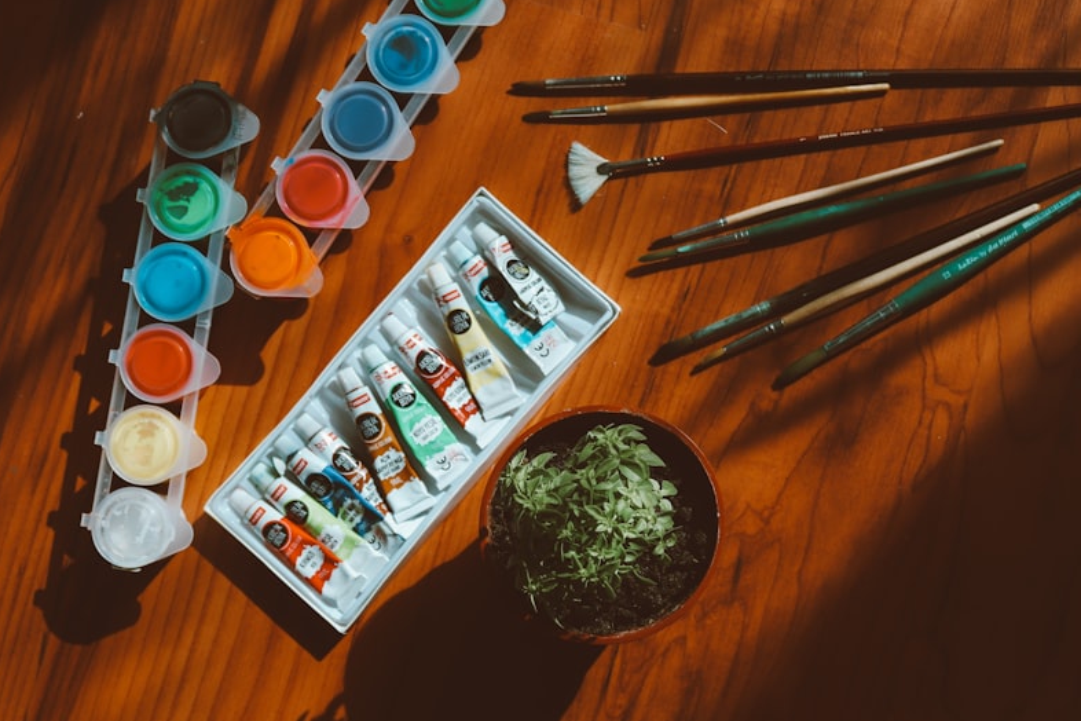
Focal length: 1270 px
Operator: Is the paint pot located at (178,282)'s width bigger than 6 centimeters?
Options: Yes | No
Robot: No
Operator: Is the plastic palette tray located at (429,321)'s width bigger than 10 centimeters?
Options: Yes | No
Robot: No
Operator: Is the terracotta pot located at (674,461)'s width bigger than 4 centimeters?
Options: Yes | No
Robot: Yes
Operator: Work out how long the paint pot located at (178,282) is.
Options: 4 centimeters | 2 centimeters
Robot: 4 centimeters
